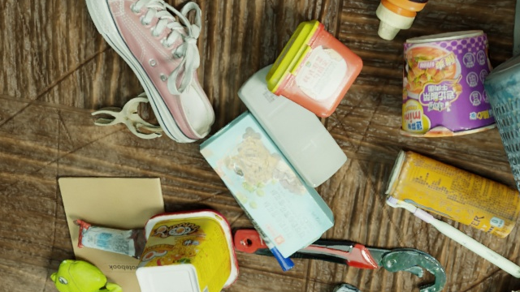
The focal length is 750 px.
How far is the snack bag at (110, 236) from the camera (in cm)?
100.2
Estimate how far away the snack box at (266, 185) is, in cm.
89.9
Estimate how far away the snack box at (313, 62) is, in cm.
81.8
